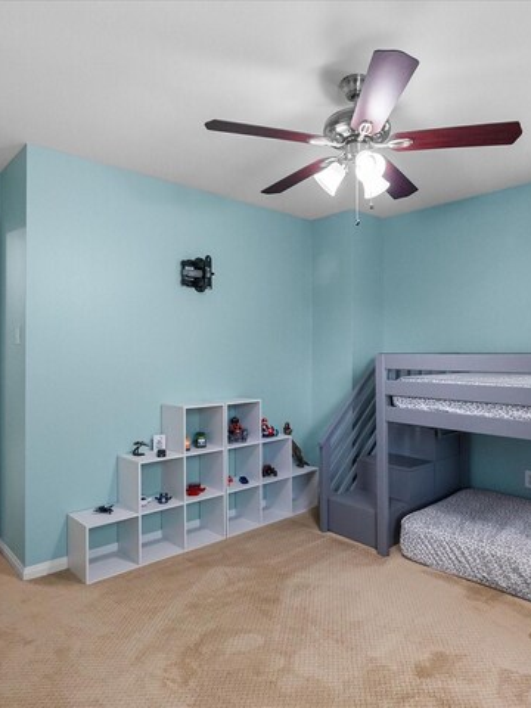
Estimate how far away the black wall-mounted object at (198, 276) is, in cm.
341.5
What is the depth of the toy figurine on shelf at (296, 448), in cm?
400.8
